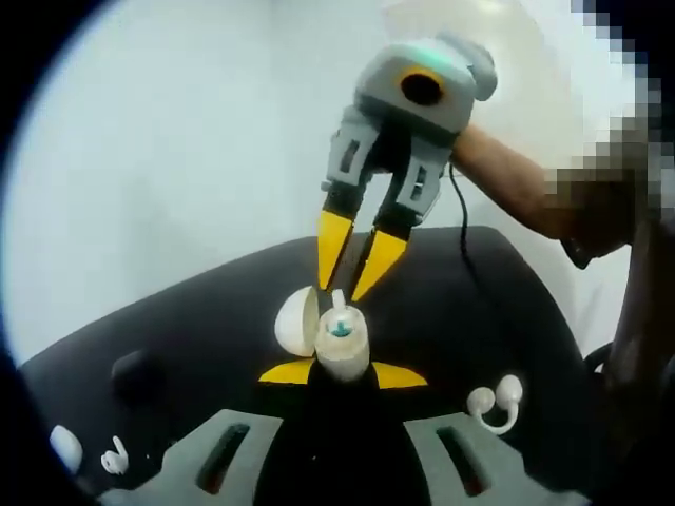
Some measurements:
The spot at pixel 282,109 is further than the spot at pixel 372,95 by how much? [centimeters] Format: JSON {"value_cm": 63}
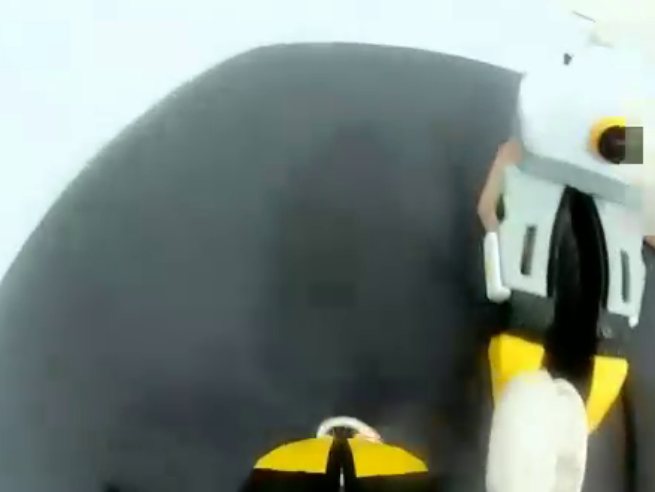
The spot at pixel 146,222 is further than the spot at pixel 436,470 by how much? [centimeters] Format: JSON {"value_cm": 13}
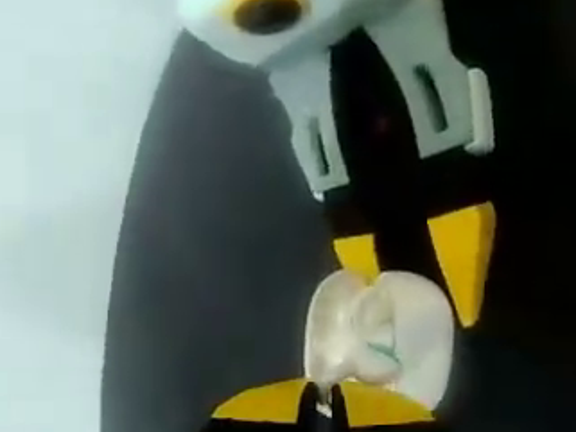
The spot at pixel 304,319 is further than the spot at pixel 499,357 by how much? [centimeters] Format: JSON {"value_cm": 9}
